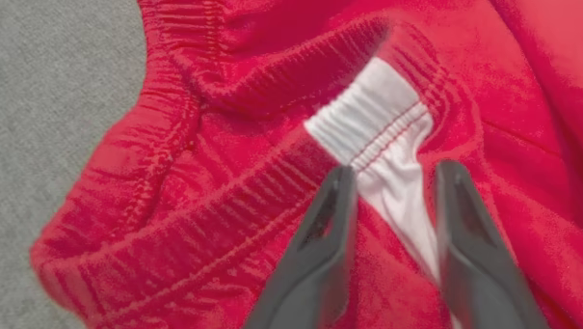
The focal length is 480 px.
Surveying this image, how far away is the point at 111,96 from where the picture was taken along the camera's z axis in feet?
0.557

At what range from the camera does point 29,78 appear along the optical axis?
7.19 inches

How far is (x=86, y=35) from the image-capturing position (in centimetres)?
19.1

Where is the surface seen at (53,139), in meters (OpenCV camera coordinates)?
(-0.073, -0.009, 0.164)

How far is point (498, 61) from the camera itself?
0.355 ft

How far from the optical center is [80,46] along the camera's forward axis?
188 mm

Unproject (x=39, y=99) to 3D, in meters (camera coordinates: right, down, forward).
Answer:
(-0.083, -0.023, 0.176)

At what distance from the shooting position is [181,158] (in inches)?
4.96

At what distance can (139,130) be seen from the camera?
0.126 metres

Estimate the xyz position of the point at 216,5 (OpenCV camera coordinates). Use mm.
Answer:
(-21, -45, 135)

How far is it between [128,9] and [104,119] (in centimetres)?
5.8

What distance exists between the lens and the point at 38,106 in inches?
6.84

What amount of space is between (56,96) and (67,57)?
19mm

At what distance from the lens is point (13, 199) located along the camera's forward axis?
154mm
